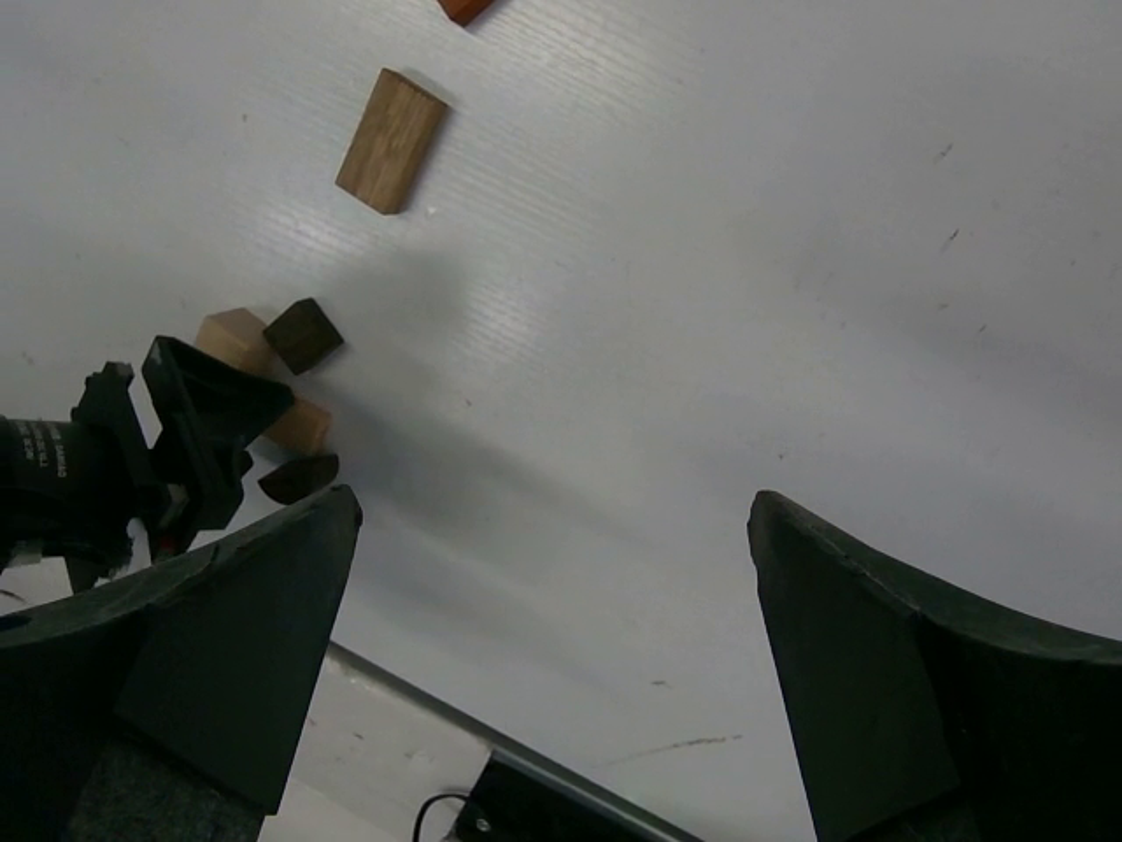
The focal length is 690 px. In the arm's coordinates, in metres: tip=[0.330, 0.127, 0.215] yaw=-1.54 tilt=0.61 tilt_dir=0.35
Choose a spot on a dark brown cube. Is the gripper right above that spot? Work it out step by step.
Dark brown cube: pixel (302, 337)
Where the gripper would land: (658, 334)
Error right in the image ≈ -0.188 m
Error up in the image ≈ -0.007 m
Image right, in the arm's axes = (cos(yaw), sin(yaw)) = (cos(-1.54), sin(-1.54)) = (0.031, -1.000)
Image up, in the arm's axes = (-sin(yaw), cos(yaw)) = (1.000, 0.031)
Move = error right × image right + error up × image up = -0.188 × (0.031, -1.000) + (-0.007) × (1.000, 0.031) = (-0.013, 0.188) m
Target = tip + move = (0.330, 0.127) + (-0.013, 0.188) = (0.317, 0.315) m
Length of the move = √((-0.013)² + 0.188²) = 0.188 m
Lined up (within 0.02 m)? 0.188 ≥ 0.02, so no
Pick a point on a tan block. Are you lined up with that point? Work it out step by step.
Tan block: pixel (232, 337)
Where the gripper would land: (658, 334)
Error right in the image ≈ -0.219 m
Error up in the image ≈ -0.005 m
Image right, in the arm's axes = (cos(yaw), sin(yaw)) = (cos(-1.54), sin(-1.54)) = (0.031, -1.000)
Image up, in the arm's axes = (-sin(yaw), cos(yaw)) = (1.000, 0.031)
Move = error right × image right + error up × image up = -0.219 × (0.031, -1.000) + (-0.005) × (1.000, 0.031) = (-0.012, 0.219) m
Target = tip + move = (0.330, 0.127) + (-0.012, 0.219) = (0.318, 0.346) m
Length of the move = √((-0.012)² + 0.219²) = 0.219 m
Lined up (within 0.02 m)? 0.219 ≥ 0.02, so no
